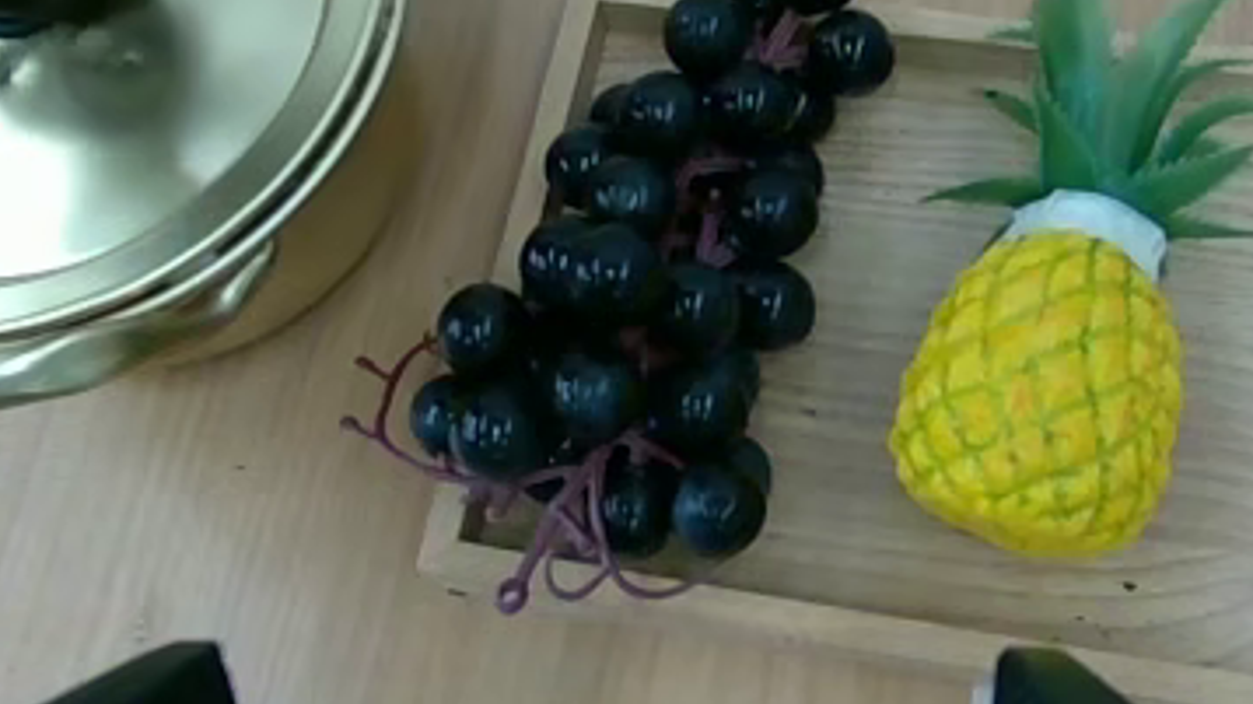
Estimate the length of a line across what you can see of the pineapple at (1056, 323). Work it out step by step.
True size ≈ 12.0 cm
Edge pixels: (986, 539), (1153, 26)
Size in the image = √((1153 − 986)² + (539 − 26)²) = 539 px
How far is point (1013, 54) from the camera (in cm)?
34.1
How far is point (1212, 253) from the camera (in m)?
0.330
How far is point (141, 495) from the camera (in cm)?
34.1
